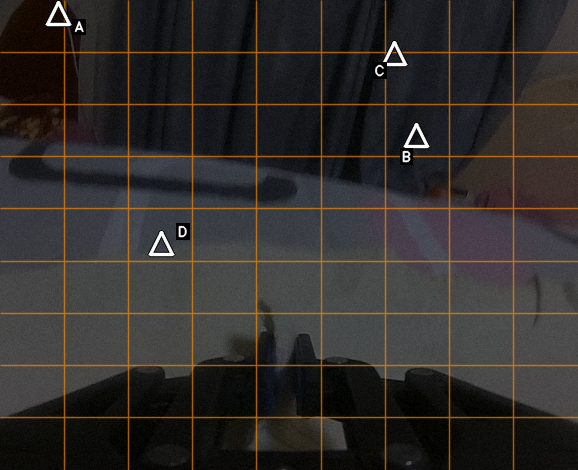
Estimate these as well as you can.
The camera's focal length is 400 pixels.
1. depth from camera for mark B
116.8 centimetres.
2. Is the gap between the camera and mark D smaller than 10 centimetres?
Nope.
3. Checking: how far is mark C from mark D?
105.9 centimetres.
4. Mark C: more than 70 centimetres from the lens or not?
Yep.
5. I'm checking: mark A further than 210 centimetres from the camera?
Nope.
